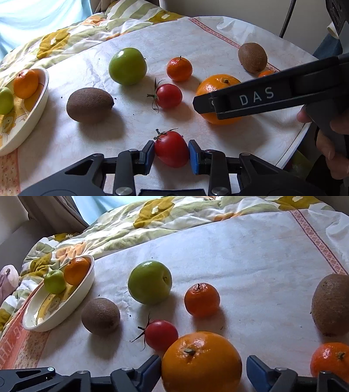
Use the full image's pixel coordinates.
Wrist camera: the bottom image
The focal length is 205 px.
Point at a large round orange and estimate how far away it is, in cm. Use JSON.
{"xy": [201, 369], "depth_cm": 11.3}
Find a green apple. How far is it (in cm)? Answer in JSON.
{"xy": [149, 282], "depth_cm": 22.8}
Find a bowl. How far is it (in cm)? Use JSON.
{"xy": [62, 312], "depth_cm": 27.1}
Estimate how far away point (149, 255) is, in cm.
34.8
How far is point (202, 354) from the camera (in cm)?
11.8
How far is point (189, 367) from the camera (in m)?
0.114
